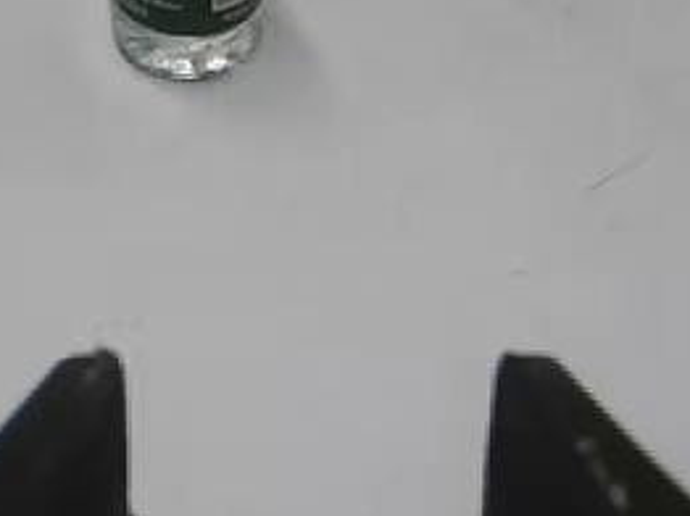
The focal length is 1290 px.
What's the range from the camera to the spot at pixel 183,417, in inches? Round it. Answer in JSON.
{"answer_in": 16}

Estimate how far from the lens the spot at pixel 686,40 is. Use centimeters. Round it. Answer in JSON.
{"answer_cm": 53}

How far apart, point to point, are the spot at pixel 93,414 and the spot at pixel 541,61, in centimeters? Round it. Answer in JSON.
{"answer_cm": 43}

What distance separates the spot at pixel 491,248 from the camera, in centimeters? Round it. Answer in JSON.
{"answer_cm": 46}

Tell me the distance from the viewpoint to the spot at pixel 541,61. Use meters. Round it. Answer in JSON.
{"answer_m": 0.51}

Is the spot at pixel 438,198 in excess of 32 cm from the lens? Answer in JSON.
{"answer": true}

